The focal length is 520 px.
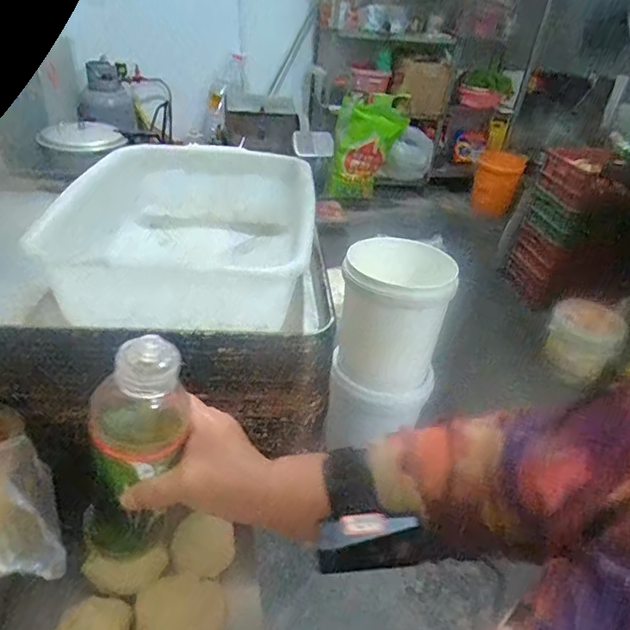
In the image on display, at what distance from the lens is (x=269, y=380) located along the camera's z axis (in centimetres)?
54.7

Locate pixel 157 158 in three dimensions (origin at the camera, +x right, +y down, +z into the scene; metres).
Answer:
(-0.220, -0.219, 0.728)

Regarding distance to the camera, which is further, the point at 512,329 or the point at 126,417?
the point at 512,329

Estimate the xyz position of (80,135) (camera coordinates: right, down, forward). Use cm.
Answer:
(-92.1, -70.4, 204.1)

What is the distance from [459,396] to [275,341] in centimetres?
114.0

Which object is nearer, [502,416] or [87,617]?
[502,416]

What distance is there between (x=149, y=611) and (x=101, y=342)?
0.254m

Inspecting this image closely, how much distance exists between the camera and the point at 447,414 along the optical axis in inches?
61.75

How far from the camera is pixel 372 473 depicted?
38.2 cm

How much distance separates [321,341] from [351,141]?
8.194 ft

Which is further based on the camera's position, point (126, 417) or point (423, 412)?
point (423, 412)

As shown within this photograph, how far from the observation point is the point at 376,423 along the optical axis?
152.8 centimetres

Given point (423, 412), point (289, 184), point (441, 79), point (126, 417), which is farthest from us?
point (441, 79)

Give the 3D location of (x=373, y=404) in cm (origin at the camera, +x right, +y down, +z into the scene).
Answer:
(17.2, 26.2, 151.5)

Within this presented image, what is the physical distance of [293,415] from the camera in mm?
583

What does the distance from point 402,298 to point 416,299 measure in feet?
0.118

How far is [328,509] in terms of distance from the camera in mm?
377

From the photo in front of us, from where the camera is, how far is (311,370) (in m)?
0.549

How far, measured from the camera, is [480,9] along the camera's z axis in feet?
7.589

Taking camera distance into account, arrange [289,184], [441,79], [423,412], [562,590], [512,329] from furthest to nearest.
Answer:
[441,79] > [423,412] > [512,329] > [289,184] > [562,590]

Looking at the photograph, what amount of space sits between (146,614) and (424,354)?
1.102m

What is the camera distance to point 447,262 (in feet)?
4.638

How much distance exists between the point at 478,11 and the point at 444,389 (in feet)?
5.967
